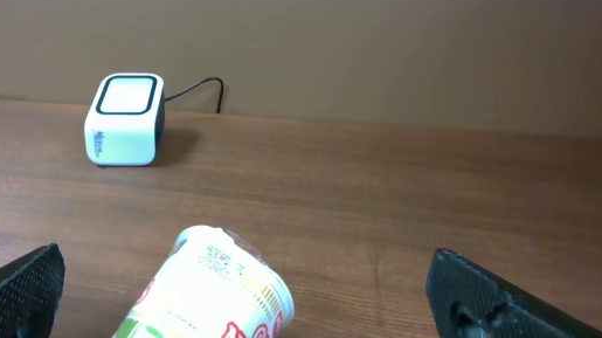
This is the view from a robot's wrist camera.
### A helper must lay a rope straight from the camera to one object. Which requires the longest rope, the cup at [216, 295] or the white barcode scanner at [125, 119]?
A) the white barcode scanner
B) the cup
A

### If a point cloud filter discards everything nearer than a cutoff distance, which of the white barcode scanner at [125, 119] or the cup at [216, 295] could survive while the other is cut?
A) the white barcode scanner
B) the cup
A

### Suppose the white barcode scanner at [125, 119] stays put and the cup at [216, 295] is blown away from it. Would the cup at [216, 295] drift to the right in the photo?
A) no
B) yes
B

